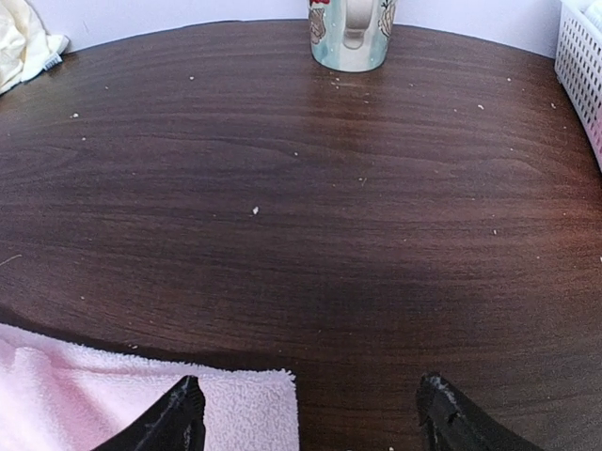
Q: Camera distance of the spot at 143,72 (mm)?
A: 296 mm
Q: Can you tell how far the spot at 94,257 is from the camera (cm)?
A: 18.5 cm
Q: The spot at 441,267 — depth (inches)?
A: 7.0 in
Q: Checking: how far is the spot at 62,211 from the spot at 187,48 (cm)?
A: 23.2 cm
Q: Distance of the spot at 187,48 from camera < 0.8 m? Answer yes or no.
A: yes
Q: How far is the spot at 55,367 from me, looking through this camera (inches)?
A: 5.2 in
